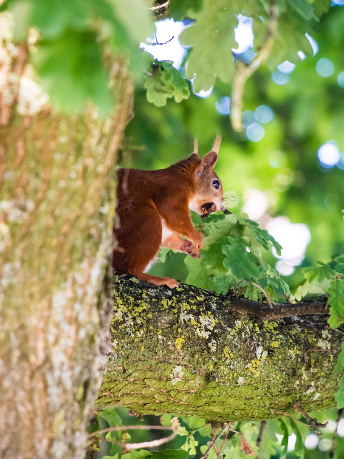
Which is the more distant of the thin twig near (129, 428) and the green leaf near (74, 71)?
The thin twig
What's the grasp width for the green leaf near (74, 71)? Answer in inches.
2.2 in
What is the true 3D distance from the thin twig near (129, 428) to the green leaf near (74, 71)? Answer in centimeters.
36.9 cm
